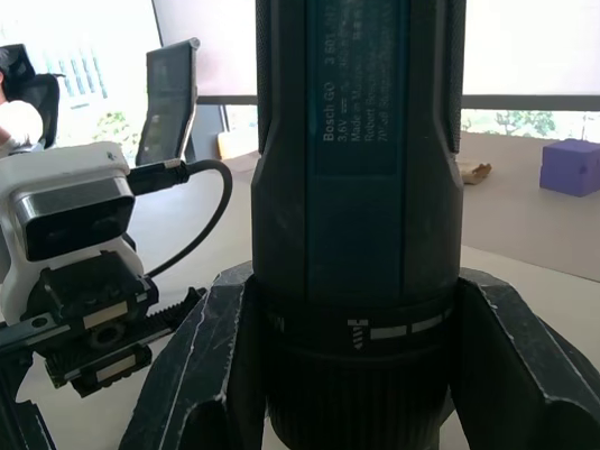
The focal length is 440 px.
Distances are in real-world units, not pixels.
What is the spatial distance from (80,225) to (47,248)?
17 mm

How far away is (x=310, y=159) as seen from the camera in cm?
6.8

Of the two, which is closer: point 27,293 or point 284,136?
point 284,136

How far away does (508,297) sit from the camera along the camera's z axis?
0.232 ft

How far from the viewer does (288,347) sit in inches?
3.01

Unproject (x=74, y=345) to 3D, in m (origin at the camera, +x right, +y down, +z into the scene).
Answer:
(-0.105, 0.056, 0.209)

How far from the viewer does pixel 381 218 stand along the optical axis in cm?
6.8

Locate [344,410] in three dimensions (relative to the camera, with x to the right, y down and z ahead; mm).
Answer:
(8, 32, 76)

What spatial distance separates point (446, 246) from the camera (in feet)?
0.235

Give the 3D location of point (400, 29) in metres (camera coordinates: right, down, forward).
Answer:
(0.015, -0.029, 0.064)

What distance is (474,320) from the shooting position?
7.2cm

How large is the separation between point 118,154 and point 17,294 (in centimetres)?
8.2

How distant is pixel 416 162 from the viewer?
6.7 centimetres

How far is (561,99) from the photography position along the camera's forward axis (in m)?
0.824

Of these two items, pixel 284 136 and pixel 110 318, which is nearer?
pixel 284 136

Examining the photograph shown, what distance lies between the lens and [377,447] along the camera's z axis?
0.078 meters

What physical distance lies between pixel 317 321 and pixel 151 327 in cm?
18.5

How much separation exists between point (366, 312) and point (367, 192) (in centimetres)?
1.9

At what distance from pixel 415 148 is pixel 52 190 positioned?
0.525 ft

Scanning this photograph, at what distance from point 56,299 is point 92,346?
3.2cm
